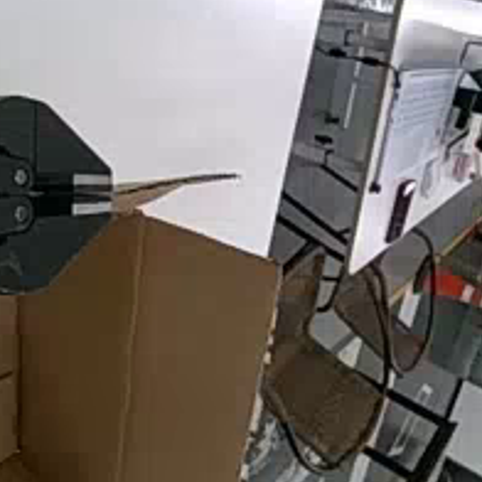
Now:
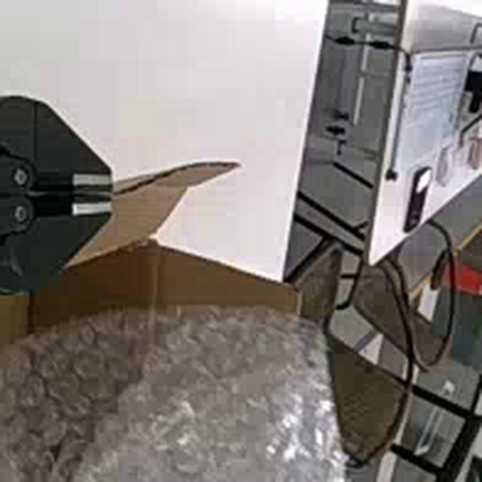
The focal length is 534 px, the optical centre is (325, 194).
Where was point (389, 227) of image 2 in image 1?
[371, 237]
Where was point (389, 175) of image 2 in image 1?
[373, 188]
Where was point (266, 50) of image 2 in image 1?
[253, 78]
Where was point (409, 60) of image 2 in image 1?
[398, 77]
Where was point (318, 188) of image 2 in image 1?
[305, 188]
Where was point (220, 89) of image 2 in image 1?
[205, 117]
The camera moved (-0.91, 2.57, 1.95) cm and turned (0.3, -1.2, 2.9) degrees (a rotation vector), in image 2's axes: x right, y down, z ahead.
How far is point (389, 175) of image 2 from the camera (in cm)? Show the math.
In image 1: (373, 188)
Lens distortion: small
Without the rotation = (373, 188) rotated by (-0.3, 1.2, -2.9) degrees = (384, 188)
Parallax in y = 188 - 175 = 13 px
Pixels from centre = 188 - 194 = -6 px
Depth = (focal length · move down - pixels from centre · move ahead) / parallax = (534 · 2.57 - (-6) · 1.95) / 13 = (1372.38 - (-11.7)) / 13 = 1384.08 / 13 = 106.5 cm
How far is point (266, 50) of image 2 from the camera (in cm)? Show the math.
In image 1: (253, 78)
Lens distortion: small
Without the rotation = (253, 78) rotated by (-0.3, 1.2, -2.9) degrees = (259, 85)
Parallax in y = 85 - 50 = 35 px
Pixels from centre = 85 - 194 = -109 px
Depth = (focal length · move down - pixels from centre · move ahead) / parallax = (534 · 2.57 - (-109) · 1.95) / 35 = (1372.38 - (-212.55)) / 35 = 1584.93 / 35 = 45.3 cm
